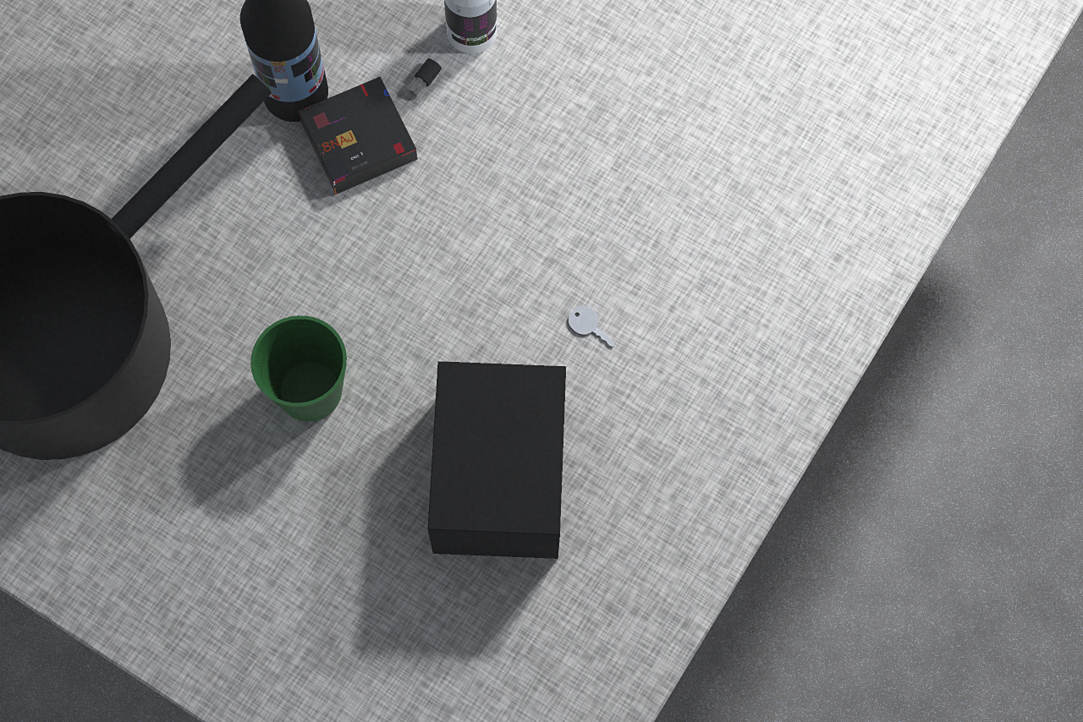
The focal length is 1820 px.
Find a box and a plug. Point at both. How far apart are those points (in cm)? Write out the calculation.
Box: at (358, 135), depth ≈ 161.1 cm
Plug: at (424, 77), depth ≈ 164.4 cm
Offset in the image plane ≈ 8.0 cm
Depth offset = 164.4 - 161.1 = 3.3 cm
Distance = √(offset in the image plane² + depth offset²) = √(8.0² + 3.3²) = 8.7 cm
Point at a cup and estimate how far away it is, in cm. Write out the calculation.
Pixel: (300, 366)
Edge pixels: (289, 414), (306, 316)
Size in pixels = √((306 - 289)² + (414 - 316)²) = 99 px
Actual size ≈ 8.3 cm
Depth = focal length × actual size / size in pixels = 1820 × 8.3 / 99 = 152.6 cm
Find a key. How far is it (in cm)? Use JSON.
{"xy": [587, 323], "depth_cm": 158.1}
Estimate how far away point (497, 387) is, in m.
1.47
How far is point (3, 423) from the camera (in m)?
1.43
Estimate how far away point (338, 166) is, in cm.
160.1
